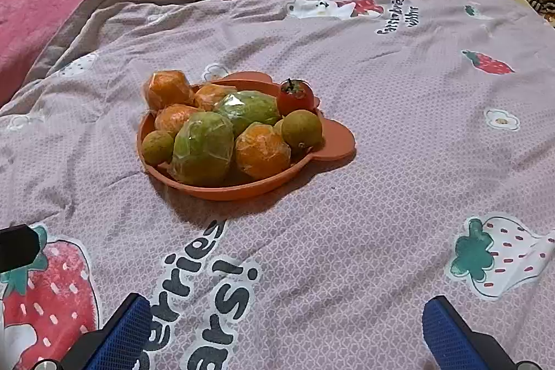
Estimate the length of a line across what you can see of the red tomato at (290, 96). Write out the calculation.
True size ≈ 2.5 cm
Edges: (277, 98), (313, 93)
Size in the image = sqrt((313 - 277)^2 + (98 - 93)^2) = 36 px
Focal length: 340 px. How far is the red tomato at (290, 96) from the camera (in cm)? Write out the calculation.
Distance from the camera = focal length * true size / size in the image = 340 * 2.5 / 36 = 23.6 cm
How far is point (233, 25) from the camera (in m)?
0.405
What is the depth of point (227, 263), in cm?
17.7
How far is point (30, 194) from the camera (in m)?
0.208
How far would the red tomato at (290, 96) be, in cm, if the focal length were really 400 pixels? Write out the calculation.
Distance from the camera = focal length * true size / size in the image = 400 * 2.5 / 36 = 27.8 cm
